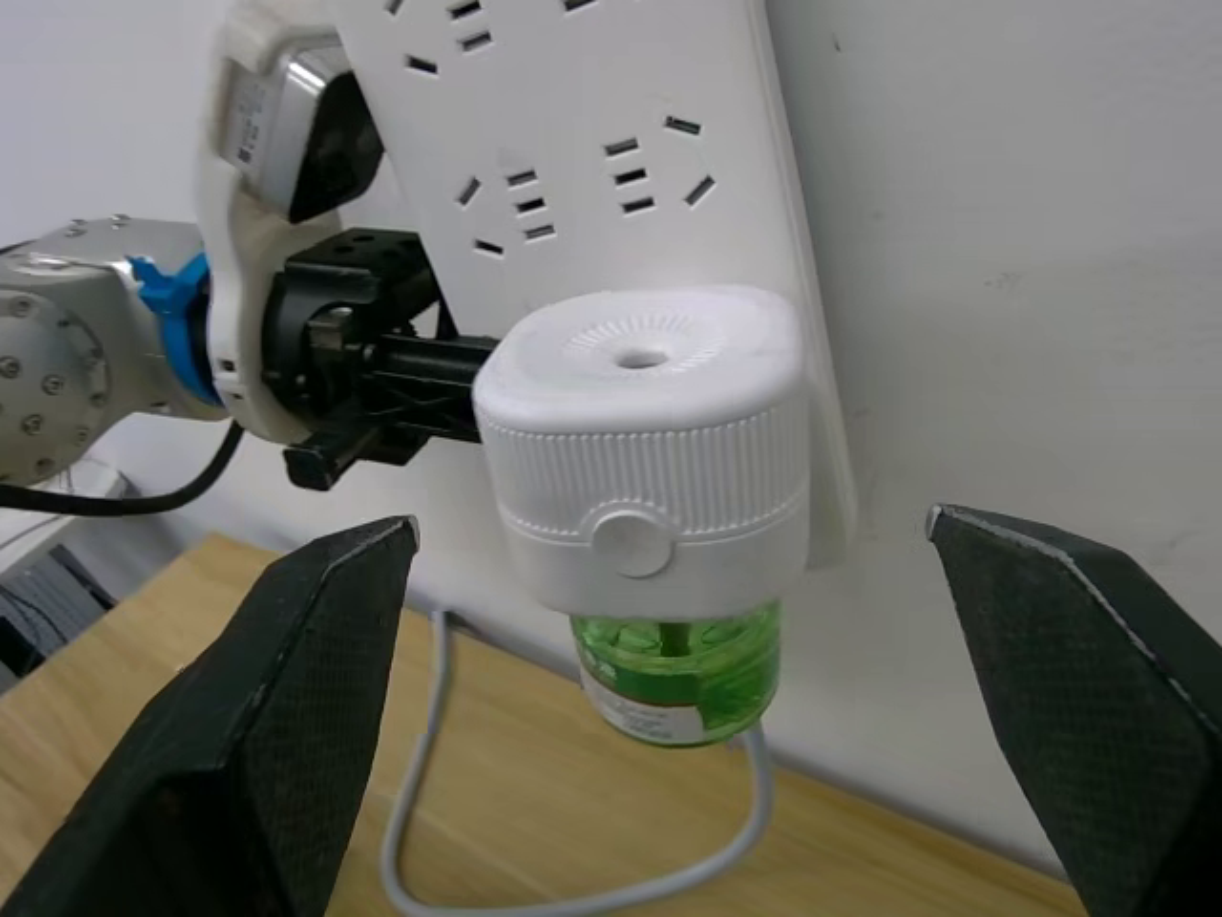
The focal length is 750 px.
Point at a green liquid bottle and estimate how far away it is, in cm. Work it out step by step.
Location: (676, 686)
Endpoints: (585, 685), (777, 671)
Span in the image = sqrt((777 - 585)^2 + (685 - 671)^2) = 193 px
Actual span ≈ 3.9 cm
Depth = focal length * actual span / span in the image = 750 * 3.9 / 193 = 15.2 cm
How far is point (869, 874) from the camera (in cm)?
29.8
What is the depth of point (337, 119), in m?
0.168
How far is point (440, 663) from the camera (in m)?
0.418
